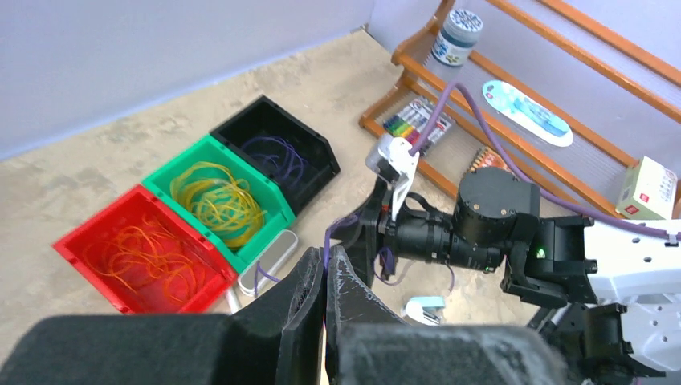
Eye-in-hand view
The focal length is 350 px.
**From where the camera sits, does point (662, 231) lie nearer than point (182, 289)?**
yep

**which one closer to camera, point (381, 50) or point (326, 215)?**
That's point (326, 215).

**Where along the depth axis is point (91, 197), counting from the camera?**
Its depth is about 521 mm.

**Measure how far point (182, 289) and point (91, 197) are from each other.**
About 211 mm, straight-line.

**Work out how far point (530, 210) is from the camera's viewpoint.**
I'd estimate 286 mm.

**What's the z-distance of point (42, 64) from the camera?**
Roughly 477 mm.

